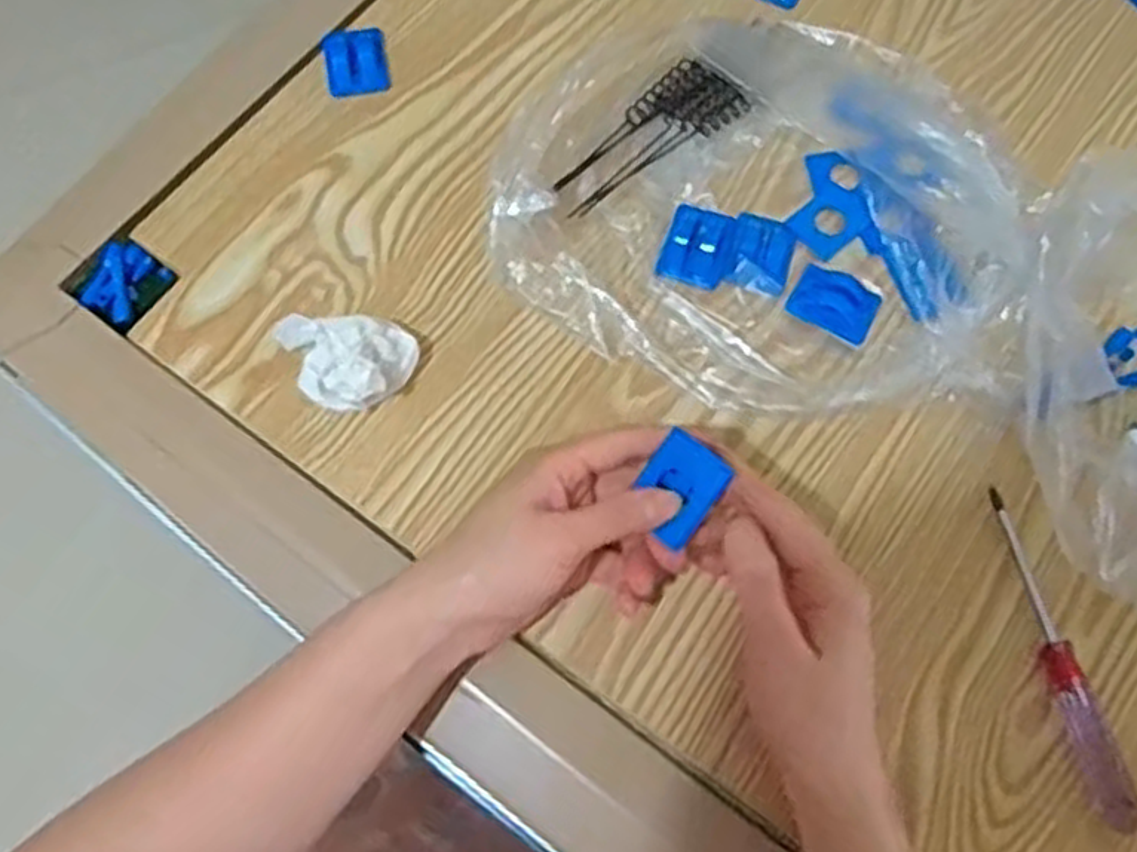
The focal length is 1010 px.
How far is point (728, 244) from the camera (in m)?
0.51
